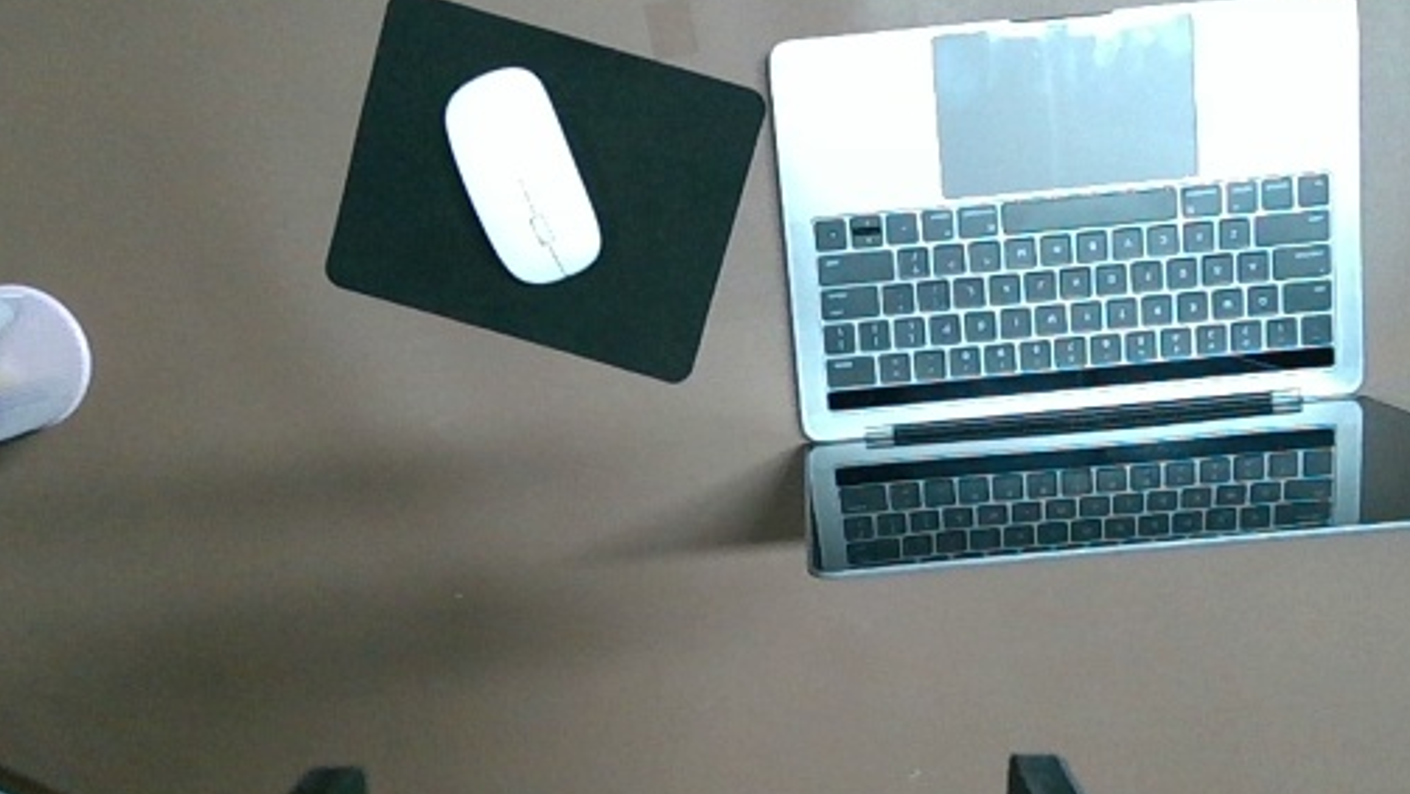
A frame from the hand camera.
The laptop @ 1075,279 is roughly 29.9 cm across.
In this image, the depth of the laptop @ 1075,279 is roughly 57.4 cm.
